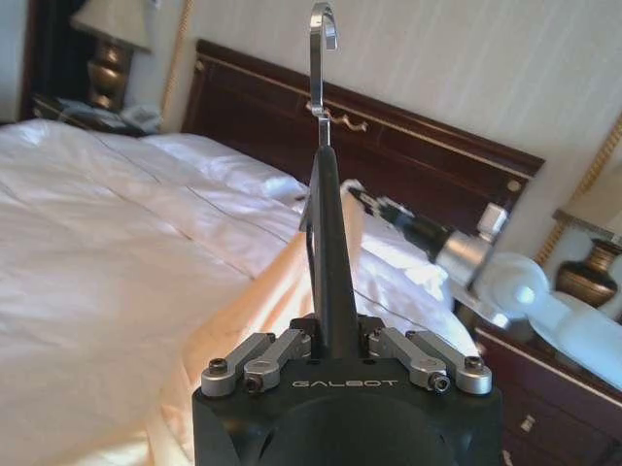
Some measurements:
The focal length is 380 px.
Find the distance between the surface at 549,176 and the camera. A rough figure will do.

170 cm

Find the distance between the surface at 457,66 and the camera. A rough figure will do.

183 cm

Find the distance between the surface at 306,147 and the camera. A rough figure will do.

212 cm

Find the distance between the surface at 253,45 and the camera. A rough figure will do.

227 cm

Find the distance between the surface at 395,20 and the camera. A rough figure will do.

192 cm

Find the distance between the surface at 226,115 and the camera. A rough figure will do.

235 cm

